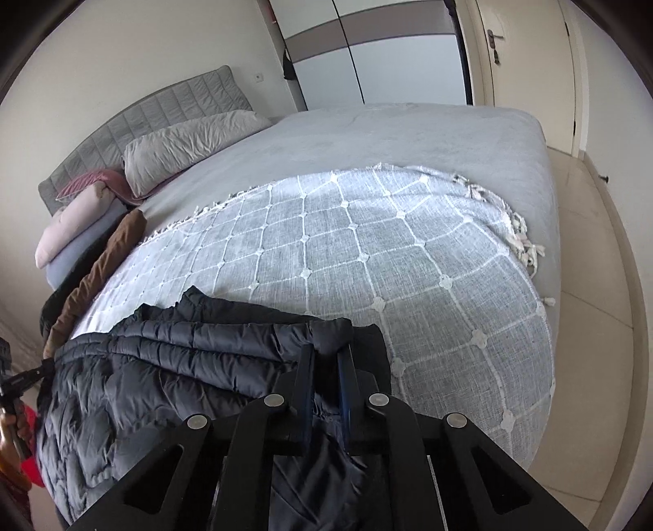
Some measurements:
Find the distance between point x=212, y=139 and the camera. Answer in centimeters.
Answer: Maybe 113.5 centimeters.
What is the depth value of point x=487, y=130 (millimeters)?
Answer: About 486 millimeters from the camera.
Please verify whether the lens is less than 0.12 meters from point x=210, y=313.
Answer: no
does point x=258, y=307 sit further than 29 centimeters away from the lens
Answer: no
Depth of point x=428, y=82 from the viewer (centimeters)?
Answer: Its depth is about 120.3 centimeters.
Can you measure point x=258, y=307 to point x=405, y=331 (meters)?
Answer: Straight line: 0.136 meters.
